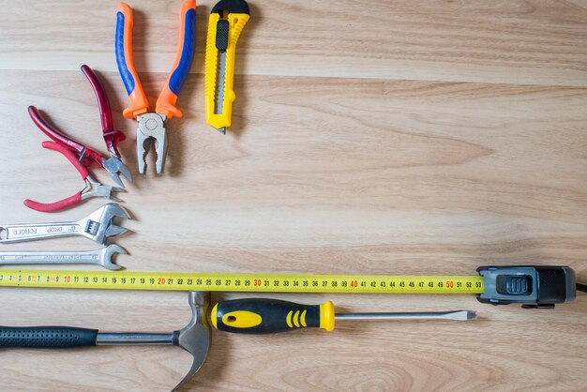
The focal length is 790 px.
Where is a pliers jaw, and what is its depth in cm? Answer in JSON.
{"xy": [149, 137], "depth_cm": 84.3}
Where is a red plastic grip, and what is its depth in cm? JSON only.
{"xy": [104, 113], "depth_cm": 84.2}
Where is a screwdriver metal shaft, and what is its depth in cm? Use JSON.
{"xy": [413, 316], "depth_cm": 82.7}
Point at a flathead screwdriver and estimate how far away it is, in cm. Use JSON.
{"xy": [302, 315], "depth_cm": 81.2}
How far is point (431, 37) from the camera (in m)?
0.882
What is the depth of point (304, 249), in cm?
85.5
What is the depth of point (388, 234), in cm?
85.6
